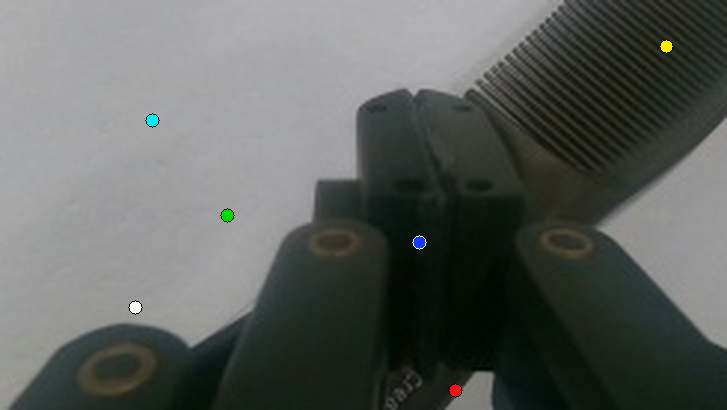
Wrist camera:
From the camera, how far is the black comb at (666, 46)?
16.5 centimetres
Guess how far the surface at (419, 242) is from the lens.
8.6 centimetres
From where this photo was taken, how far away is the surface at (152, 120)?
15.8 centimetres
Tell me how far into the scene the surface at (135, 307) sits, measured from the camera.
15.0 centimetres
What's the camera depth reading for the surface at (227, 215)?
15.6 centimetres
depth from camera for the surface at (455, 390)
15.0 centimetres
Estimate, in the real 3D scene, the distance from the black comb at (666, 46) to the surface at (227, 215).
12.0 centimetres
